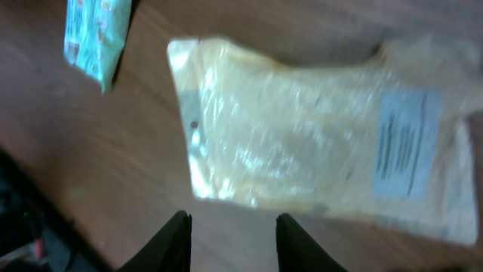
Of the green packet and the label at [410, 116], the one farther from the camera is the green packet.
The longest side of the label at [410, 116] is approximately 3.3 inches.
